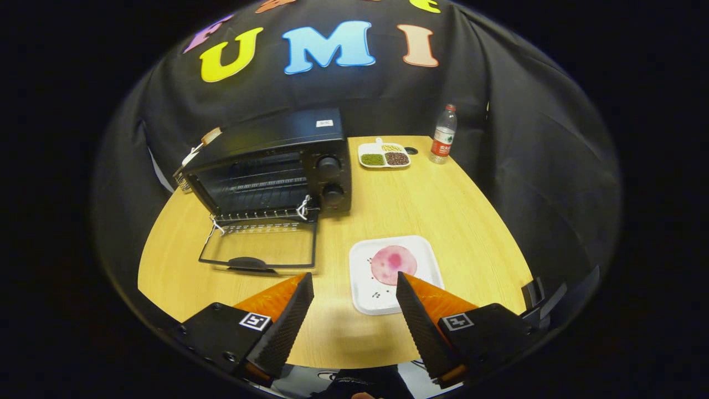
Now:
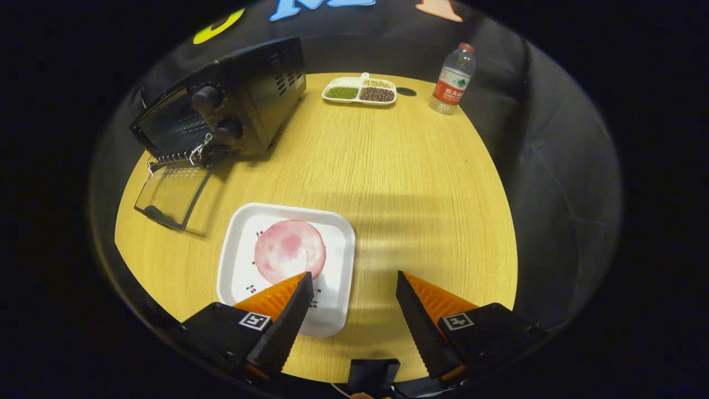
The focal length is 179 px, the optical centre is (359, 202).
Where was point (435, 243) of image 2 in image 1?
[465, 241]
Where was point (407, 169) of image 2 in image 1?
[436, 208]
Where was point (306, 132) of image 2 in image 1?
[363, 192]
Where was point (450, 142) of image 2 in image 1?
[451, 185]
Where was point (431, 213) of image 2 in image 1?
[457, 228]
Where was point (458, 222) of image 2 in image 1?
[472, 229]
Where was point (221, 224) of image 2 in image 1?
[331, 262]
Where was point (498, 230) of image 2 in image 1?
[494, 228]
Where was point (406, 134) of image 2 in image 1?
[426, 186]
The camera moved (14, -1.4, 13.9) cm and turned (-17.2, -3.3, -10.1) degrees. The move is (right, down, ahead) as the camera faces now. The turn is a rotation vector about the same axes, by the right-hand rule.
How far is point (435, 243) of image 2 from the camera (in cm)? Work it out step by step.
In image 1: (465, 241)
Lens distortion: too large to triangulate
Depth by eye ≈ 17.3 cm
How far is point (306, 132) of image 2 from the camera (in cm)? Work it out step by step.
In image 1: (363, 192)
Lens distortion: too large to triangulate
Depth by eye ≈ 26.9 cm
